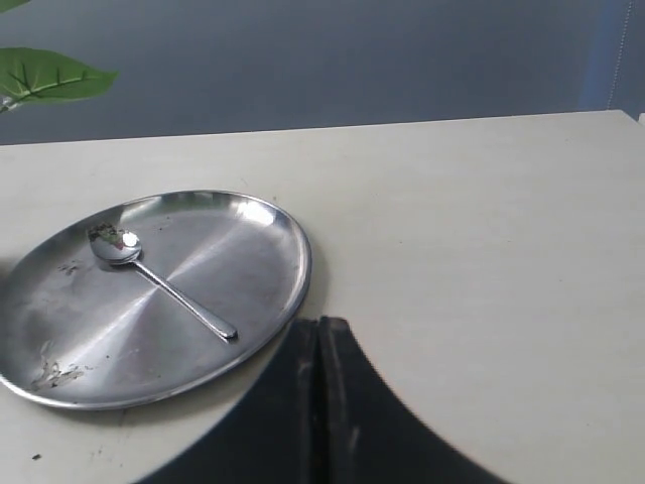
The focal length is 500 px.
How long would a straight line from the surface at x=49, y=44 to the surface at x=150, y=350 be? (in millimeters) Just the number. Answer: 759
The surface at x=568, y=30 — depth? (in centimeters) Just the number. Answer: 83.7
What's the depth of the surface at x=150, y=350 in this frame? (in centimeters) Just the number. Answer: 36.1
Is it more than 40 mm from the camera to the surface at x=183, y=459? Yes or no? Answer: Yes.
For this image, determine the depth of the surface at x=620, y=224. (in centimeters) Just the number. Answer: 44.6
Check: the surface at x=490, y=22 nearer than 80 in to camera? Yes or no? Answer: Yes.
